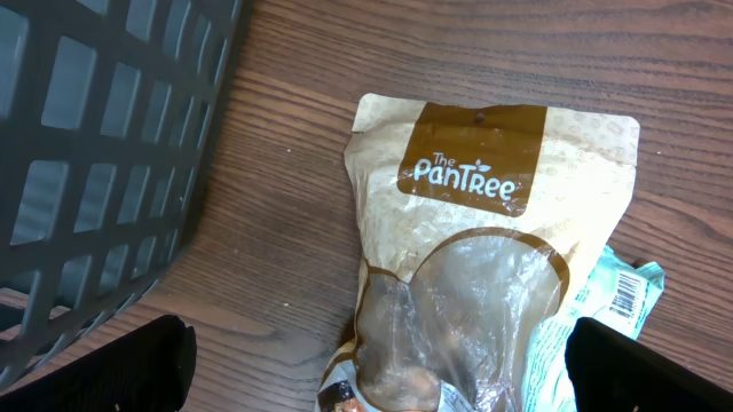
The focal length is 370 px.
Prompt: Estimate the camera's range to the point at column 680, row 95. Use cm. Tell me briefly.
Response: Close to 23.0cm.

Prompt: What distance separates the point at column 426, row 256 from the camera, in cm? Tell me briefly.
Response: It's 19.9cm away.

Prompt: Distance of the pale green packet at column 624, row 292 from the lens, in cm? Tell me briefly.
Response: Roughly 21.5cm from the viewpoint.

